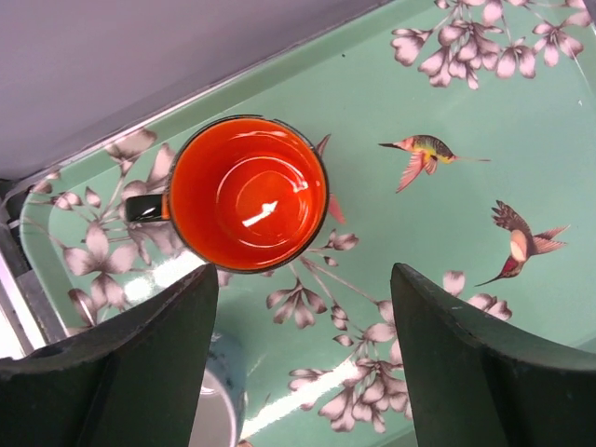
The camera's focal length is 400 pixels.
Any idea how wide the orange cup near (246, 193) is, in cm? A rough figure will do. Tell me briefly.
Around 9 centimetres, I'd say.
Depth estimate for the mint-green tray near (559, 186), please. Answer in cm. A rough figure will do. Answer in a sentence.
It's roughly 31 centimetres from the lens.
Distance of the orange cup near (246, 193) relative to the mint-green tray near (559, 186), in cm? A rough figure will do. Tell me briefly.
~24 centimetres
